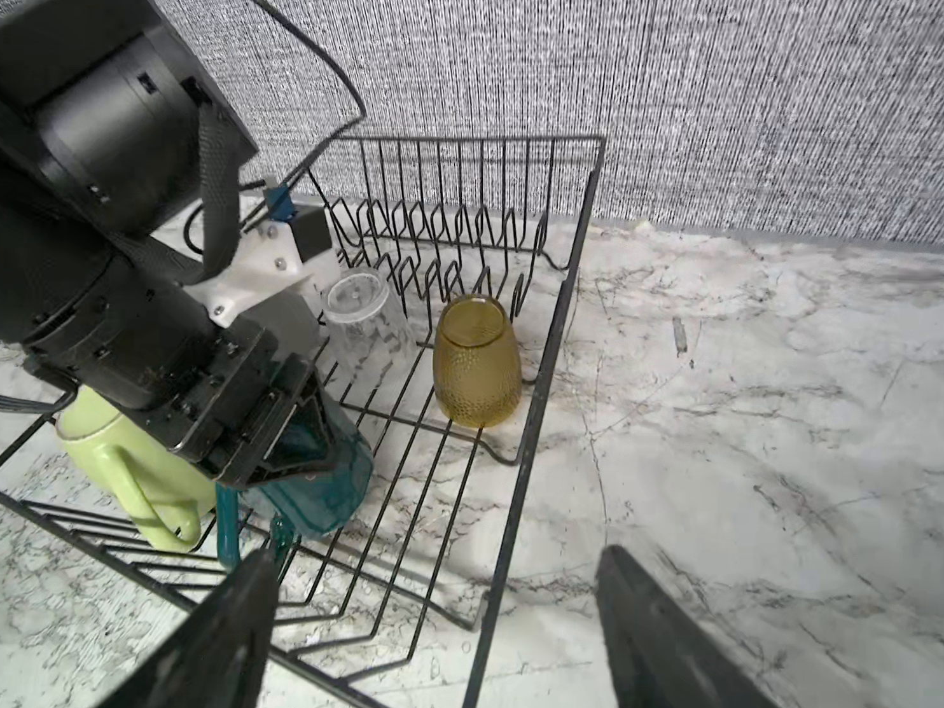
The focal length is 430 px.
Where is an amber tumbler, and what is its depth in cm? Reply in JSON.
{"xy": [478, 362], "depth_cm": 30.1}
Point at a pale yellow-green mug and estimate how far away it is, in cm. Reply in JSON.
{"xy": [132, 465], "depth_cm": 27.7}
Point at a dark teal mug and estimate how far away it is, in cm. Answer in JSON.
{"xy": [322, 491], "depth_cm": 25.5}
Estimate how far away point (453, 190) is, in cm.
57.7
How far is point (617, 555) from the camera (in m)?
0.090
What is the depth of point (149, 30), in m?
0.127
